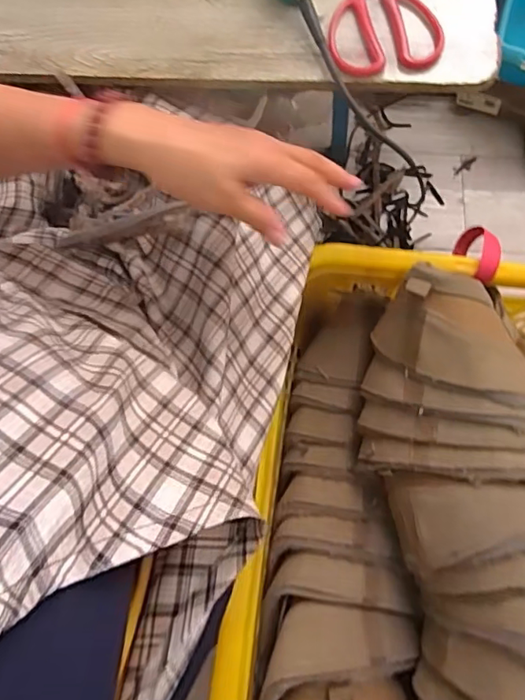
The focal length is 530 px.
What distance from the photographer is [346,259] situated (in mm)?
558

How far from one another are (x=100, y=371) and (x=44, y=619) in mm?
114

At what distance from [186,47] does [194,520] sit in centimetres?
39.2

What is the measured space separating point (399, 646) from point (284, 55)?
58.9cm

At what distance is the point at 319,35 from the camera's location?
41.8cm

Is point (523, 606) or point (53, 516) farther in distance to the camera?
point (523, 606)

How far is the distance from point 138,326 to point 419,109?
0.830m

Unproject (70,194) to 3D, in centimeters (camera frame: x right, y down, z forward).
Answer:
(-19.0, -16.4, 52.5)

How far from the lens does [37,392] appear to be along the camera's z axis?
0.278 metres

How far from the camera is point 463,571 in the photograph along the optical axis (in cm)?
55.1

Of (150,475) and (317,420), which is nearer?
(150,475)

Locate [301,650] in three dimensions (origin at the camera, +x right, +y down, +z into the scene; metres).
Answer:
(0.045, 0.251, 0.619)

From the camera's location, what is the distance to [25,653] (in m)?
0.233

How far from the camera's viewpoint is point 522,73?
77.5 cm

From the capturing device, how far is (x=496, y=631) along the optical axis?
542 mm

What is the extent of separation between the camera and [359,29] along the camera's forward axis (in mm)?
433

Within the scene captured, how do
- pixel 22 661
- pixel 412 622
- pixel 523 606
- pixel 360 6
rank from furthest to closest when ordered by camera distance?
1. pixel 412 622
2. pixel 523 606
3. pixel 360 6
4. pixel 22 661

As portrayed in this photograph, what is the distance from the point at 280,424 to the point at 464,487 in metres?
0.199

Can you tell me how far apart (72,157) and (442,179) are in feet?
2.635

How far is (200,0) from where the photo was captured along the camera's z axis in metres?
0.454

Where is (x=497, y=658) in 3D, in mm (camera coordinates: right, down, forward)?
(210, 240, 551)

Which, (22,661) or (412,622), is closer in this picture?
(22,661)

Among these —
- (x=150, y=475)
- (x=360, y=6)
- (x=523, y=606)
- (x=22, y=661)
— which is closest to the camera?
(x=22, y=661)
